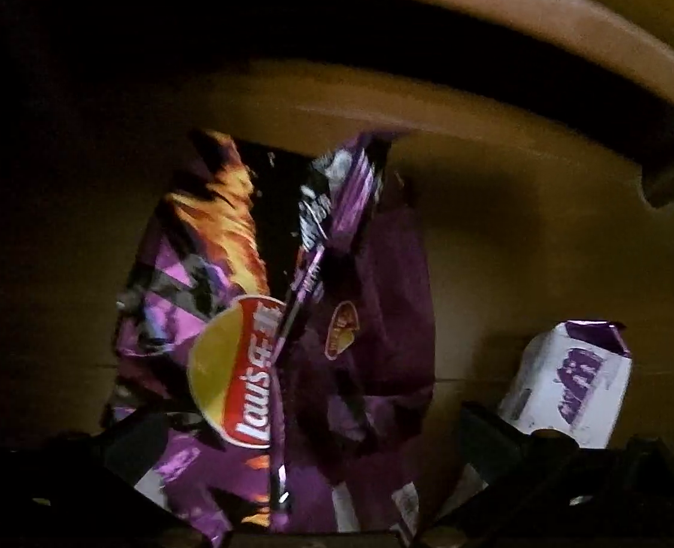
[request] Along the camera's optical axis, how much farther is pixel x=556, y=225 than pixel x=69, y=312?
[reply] 6.1 cm.
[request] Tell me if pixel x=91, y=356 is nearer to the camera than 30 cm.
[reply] Yes.
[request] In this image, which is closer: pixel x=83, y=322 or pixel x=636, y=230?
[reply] Pixel x=83, y=322.
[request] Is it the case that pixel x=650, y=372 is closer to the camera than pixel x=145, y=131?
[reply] No.
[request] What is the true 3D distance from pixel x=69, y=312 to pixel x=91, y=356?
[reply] 2.5 cm.
